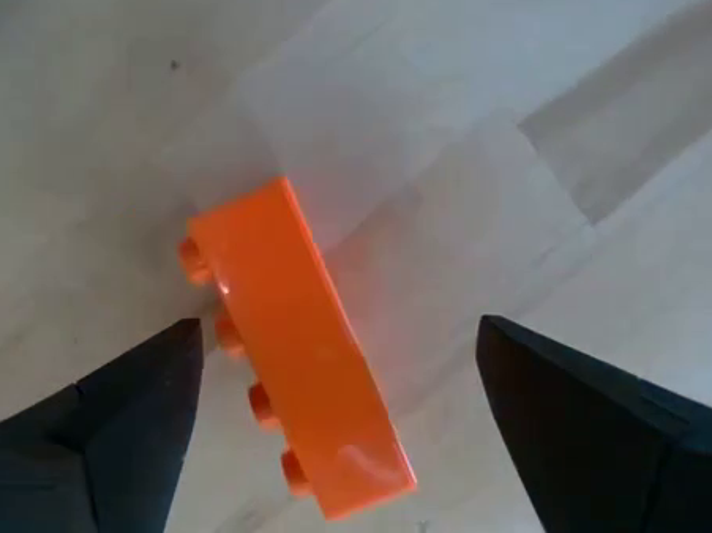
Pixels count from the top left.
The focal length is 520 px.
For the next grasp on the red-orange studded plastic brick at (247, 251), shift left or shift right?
Left

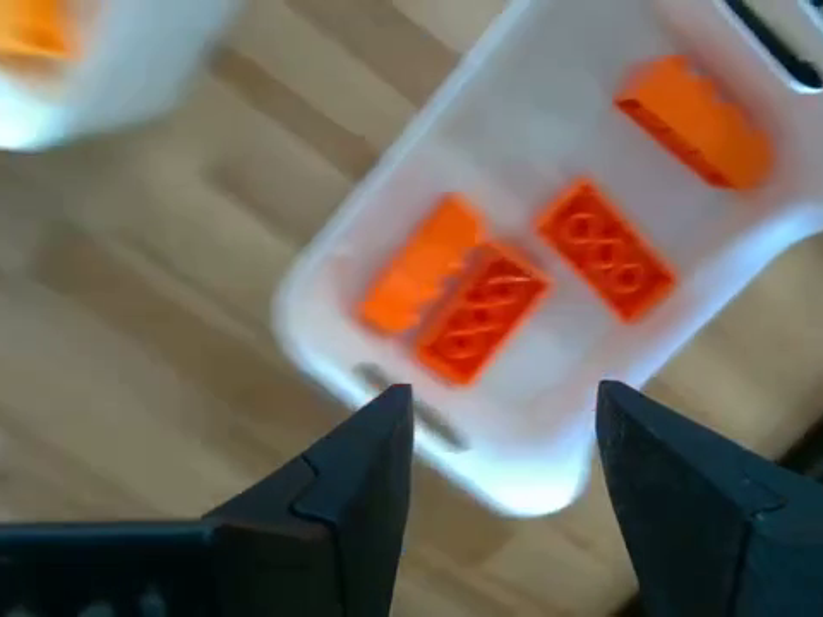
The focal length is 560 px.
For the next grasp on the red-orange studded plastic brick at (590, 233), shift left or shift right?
Right

